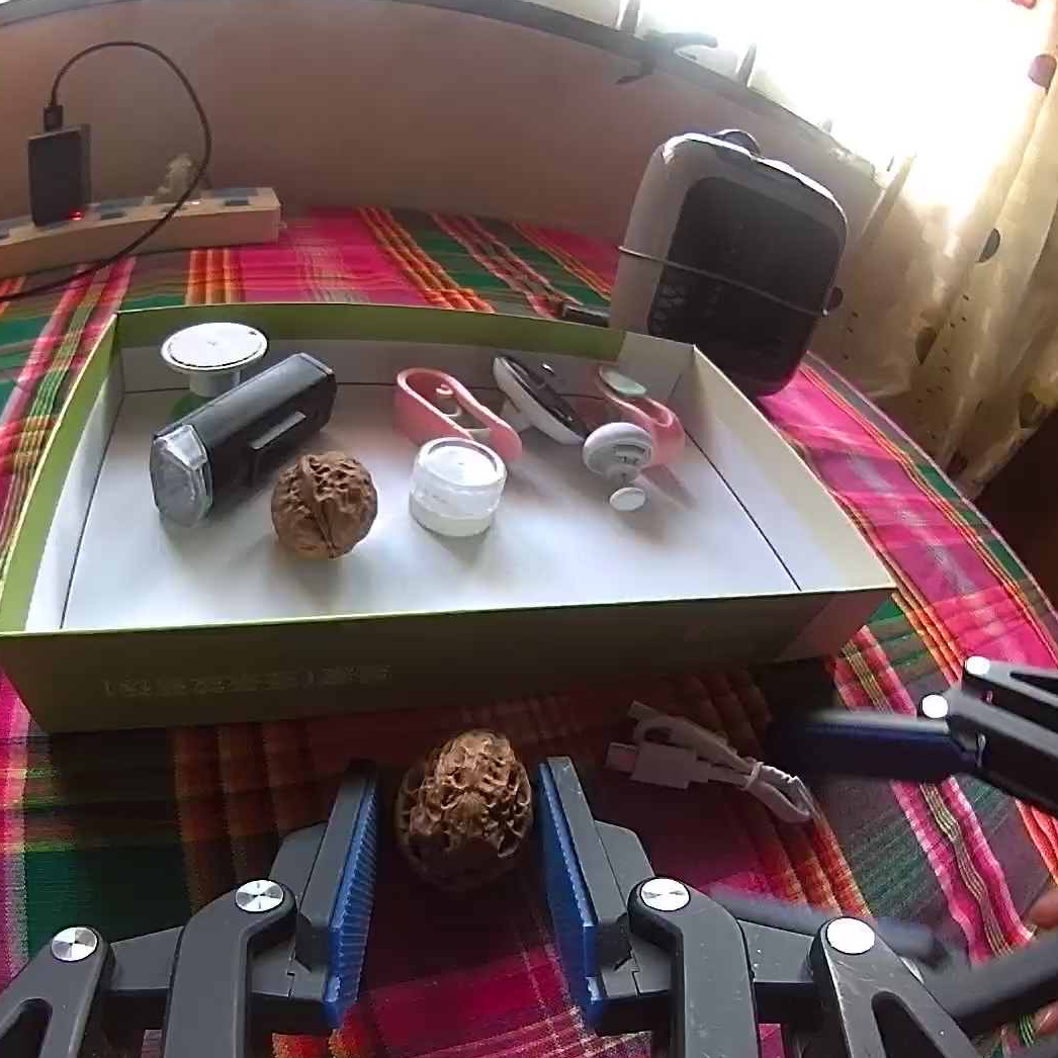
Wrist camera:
[request] Would the walnut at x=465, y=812 lead if the walnut and the power strip got reeled in toward the camera together?
[1] yes
[2] no
[reply] 1
[request] To drag a cursor across this photo from the walnut to the power strip, which way would you move the mouse, left or right?
[1] right
[2] left
[reply] 2
[request] If I put my fingers on the left side of the walnut, from the camera's view, are they between the walnut and the power strip?
[1] no
[2] yes
[reply] 2
[request] Would the power strip need a longer hook than the walnut to pull it in to the camera?
[1] yes
[2] no
[reply] 1
